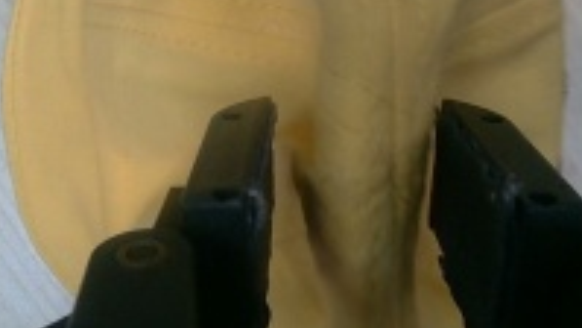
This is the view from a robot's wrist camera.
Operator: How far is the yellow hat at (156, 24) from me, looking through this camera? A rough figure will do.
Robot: Close to 13 cm.
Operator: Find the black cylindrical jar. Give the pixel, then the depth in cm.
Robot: There isn't a black cylindrical jar in this view.
